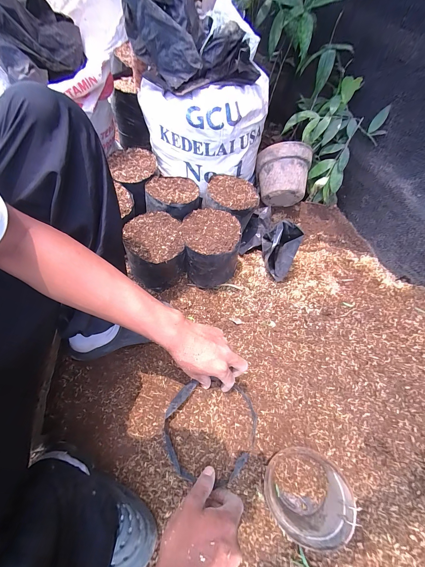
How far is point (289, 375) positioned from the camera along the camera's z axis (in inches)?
21.71

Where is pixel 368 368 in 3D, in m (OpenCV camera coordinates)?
(0.320, 0.176, 0.513)

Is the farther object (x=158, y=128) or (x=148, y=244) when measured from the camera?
(x=158, y=128)

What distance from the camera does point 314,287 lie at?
2.175ft

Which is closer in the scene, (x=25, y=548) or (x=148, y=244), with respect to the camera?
(x=25, y=548)

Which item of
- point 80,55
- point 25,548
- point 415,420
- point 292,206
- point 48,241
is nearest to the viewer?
point 25,548

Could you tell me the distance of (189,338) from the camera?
36.4 centimetres

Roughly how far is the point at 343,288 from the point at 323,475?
45.5 cm

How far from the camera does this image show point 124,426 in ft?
1.68

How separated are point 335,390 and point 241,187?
57.3 centimetres

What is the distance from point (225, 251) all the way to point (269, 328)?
23.8 cm

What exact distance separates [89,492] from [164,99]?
867 mm

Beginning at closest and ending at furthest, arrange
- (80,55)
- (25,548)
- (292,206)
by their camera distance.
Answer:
1. (25,548)
2. (80,55)
3. (292,206)

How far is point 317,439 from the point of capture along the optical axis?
1.676 feet

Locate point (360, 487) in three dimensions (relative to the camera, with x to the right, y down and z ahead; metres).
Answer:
(0.280, 0.390, 0.470)

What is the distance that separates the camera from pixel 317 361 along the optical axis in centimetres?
55.5

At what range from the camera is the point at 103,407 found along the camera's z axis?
52.0 cm

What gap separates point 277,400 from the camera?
1.696ft

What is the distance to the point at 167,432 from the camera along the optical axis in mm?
393

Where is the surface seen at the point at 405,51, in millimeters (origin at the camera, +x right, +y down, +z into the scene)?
(516, -622, 691)

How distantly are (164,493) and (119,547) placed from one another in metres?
0.10

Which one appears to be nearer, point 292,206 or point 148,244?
point 148,244

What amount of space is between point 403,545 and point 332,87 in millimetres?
1177
